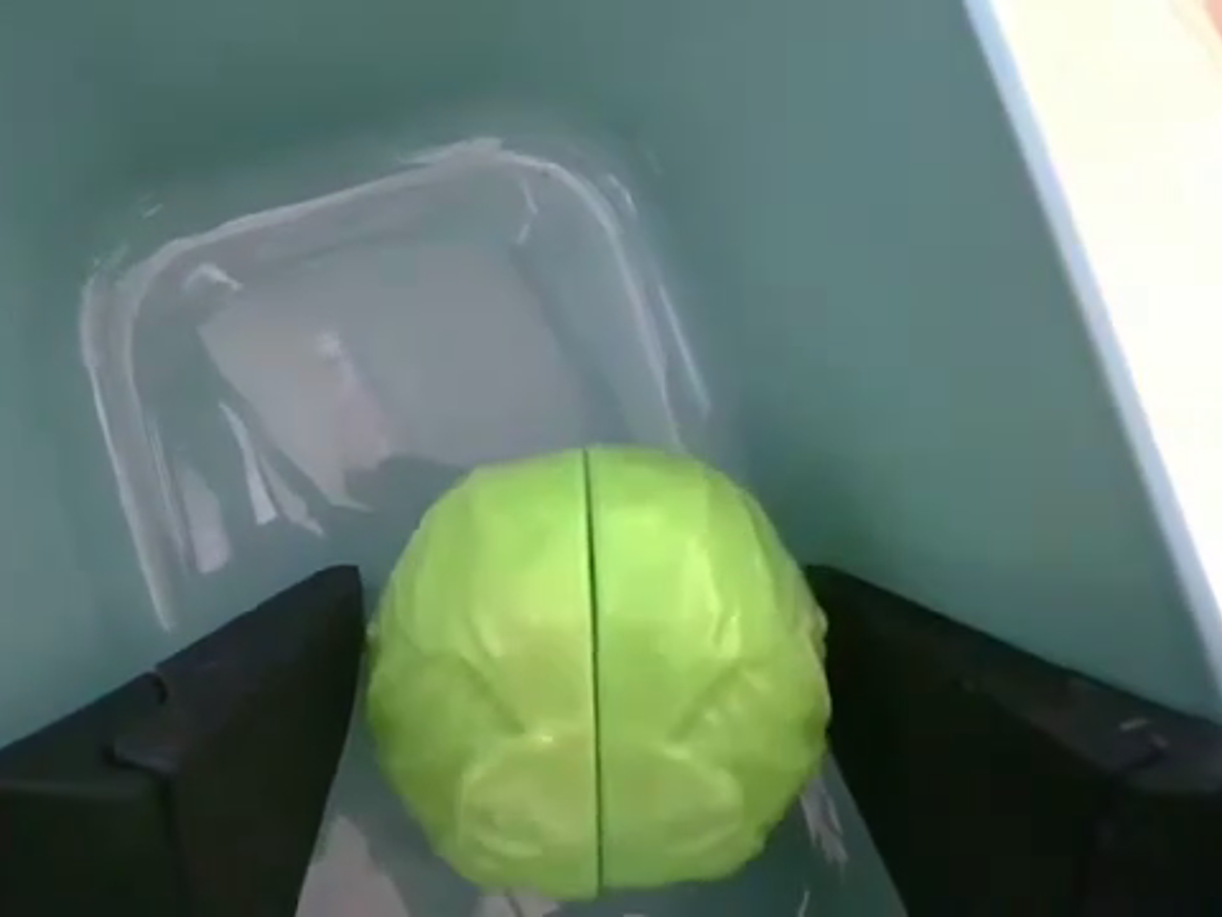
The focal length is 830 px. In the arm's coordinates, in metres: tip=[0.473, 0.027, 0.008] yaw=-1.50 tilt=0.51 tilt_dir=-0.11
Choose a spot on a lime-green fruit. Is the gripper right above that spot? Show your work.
Lime-green fruit: pixel (594, 668)
Spot straight below the gripper: (584, 609)
Offset right in the image ≈ -0.004 m
Offset up in the image ≈ -0.006 m
Image right, in the arm's axes = (cos(yaw), sin(yaw)) = (cos(-1.50), sin(-1.50)) = (0.071, -0.997)
Image up, in the arm's axes = (-sin(yaw), cos(yaw)) = (0.997, 0.071)
Move = offset right · image right + offset up · image up = -0.004 · (0.071, -0.997) + (-0.006) · (0.997, 0.071) = (-0.006, 0.004) m
Target = tip + move = (0.473, 0.027) + (-0.006, 0.004) = (0.467, 0.031) m
Length of the move = √((-0.006)² + 0.004²) = 0.007 m
Lined up (within 0.02 m)? 0.007 < 0.02, so yes
